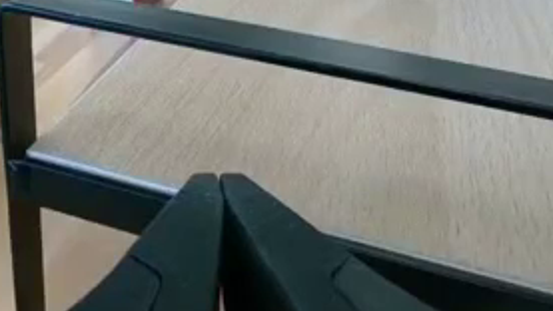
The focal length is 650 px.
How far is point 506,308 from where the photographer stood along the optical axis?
13.1 centimetres

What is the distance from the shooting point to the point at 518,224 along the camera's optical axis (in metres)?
0.146

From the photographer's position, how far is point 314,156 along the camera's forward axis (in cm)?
15.5

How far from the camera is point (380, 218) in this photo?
141 mm

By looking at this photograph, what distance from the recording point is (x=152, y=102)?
0.163 meters

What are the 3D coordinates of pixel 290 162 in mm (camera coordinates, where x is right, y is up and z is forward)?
(3, -1, 152)

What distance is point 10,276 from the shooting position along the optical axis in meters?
0.289

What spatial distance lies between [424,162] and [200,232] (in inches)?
3.49

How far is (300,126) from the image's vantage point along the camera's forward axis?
0.165 metres

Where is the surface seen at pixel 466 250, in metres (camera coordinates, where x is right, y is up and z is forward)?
(0.036, -0.018, 0.137)

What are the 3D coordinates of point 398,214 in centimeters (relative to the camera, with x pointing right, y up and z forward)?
(2.4, -1.2, 14.3)

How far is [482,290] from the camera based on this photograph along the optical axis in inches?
5.13

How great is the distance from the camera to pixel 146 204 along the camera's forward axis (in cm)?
13.6
